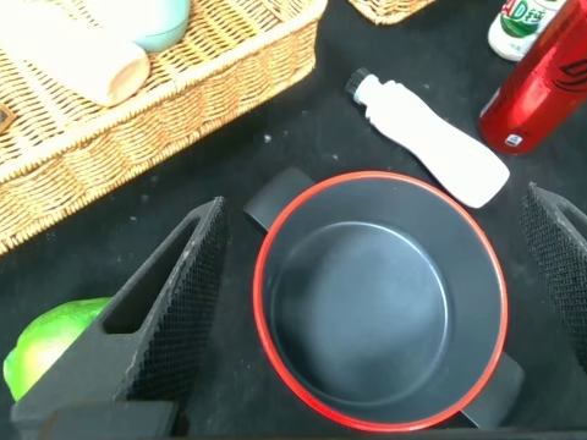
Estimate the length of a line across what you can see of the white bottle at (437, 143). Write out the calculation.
Physical span ≈ 14.8 cm
Opposite edges: (357, 72), (494, 193)
Span in pixels = √((494 − 357)² + (193 − 72)²) = 183 px
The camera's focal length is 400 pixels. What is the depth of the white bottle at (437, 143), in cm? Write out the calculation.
Distance = focal length × physical span / span in pixels = 400 × 14.8 / 183 = 32.3 cm
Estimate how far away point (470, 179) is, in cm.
30.5
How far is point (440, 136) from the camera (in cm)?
31.0
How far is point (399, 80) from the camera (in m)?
0.37
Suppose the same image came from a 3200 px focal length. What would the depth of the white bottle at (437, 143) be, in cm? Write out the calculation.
Distance = focal length × physical span / span in pixels = 3200 × 14.8 / 183 = 258.8 cm
